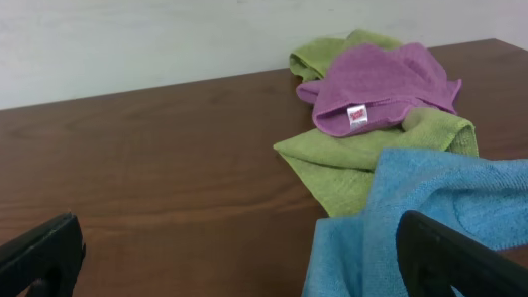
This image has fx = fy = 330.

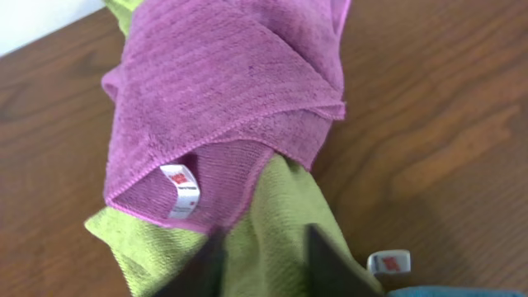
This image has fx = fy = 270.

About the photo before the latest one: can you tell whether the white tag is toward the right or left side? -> Right
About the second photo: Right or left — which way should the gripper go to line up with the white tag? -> Left
